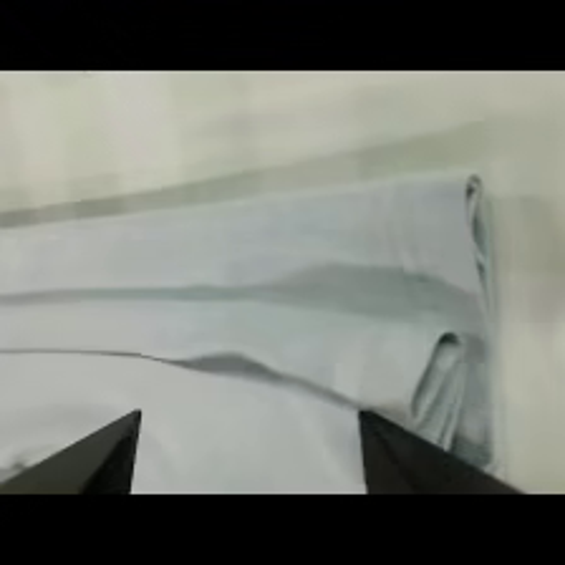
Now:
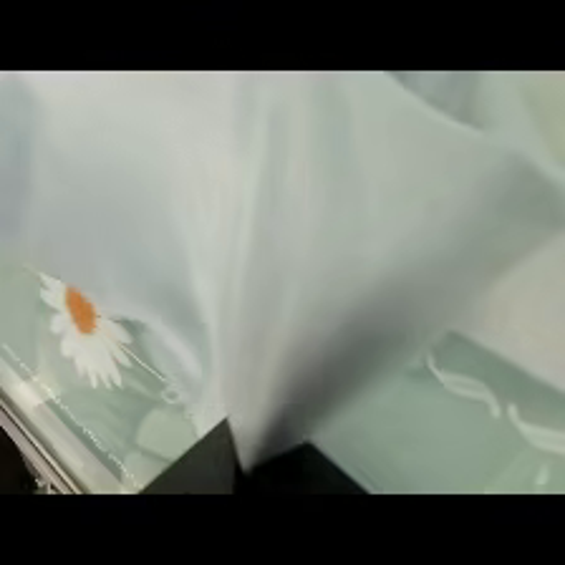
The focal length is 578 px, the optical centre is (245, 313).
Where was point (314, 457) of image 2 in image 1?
on the gripper
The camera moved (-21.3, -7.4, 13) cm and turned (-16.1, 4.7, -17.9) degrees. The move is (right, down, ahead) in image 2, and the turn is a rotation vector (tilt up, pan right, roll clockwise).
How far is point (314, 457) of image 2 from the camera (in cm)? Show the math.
Same point in image 1: it moves with the camera, so can't triangulate
Estimated depth ≈ 15.3 cm
